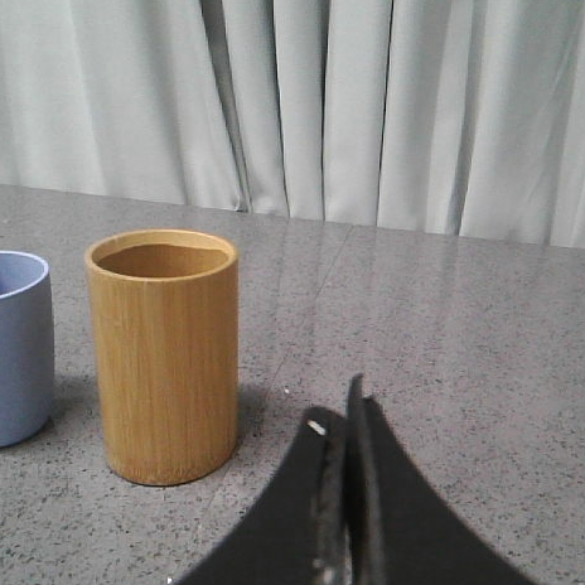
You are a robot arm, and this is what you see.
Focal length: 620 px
The physical width of the bamboo cylinder comes out to 7.6cm.
The distance from the camera to the bamboo cylinder is 31.3cm.
At its longest, the bamboo cylinder measures roughly 15.0cm.
